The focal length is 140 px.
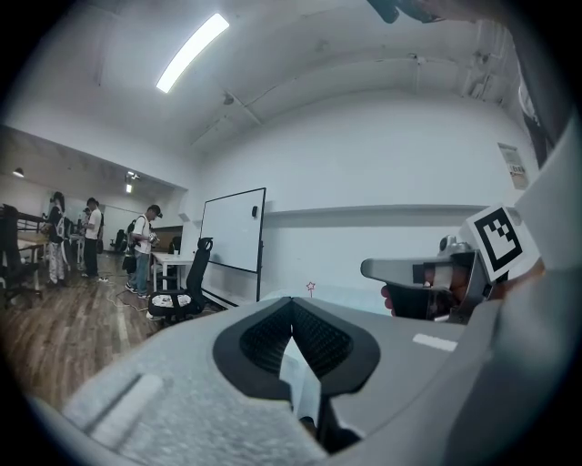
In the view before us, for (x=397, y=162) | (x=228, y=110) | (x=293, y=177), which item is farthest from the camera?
(x=228, y=110)

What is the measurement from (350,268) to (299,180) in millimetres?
1055

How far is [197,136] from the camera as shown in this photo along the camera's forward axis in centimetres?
225.3

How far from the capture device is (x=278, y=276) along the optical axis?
1550 mm

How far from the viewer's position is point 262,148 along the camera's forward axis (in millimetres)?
1831

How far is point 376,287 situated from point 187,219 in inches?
133.28

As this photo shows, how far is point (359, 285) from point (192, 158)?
147.32 inches

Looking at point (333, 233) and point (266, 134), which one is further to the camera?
point (266, 134)

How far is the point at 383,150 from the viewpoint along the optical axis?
1085 mm

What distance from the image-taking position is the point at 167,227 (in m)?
3.326

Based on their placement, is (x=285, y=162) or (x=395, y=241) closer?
(x=395, y=241)

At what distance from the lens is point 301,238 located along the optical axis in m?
1.503

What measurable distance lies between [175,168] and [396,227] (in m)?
3.663

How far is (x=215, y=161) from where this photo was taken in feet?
7.921

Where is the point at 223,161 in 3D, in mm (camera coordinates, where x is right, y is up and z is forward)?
(-1293, 1296, 2271)

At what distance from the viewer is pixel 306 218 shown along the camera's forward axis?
1.516 meters

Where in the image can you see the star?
(310, 288)

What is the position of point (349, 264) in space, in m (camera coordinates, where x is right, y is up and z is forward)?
(0.554, -0.328, 1.241)
